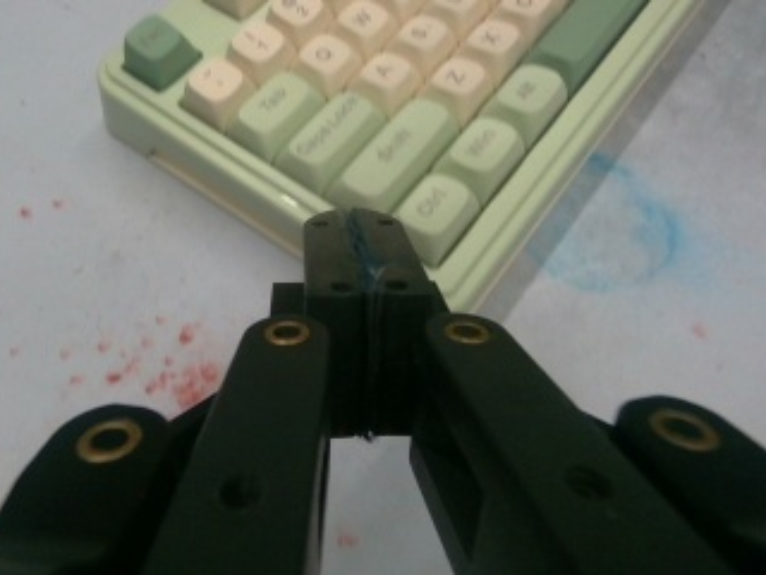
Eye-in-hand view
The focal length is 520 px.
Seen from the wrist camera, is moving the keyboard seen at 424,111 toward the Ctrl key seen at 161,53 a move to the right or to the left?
Left.
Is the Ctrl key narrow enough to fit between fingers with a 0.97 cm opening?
No.
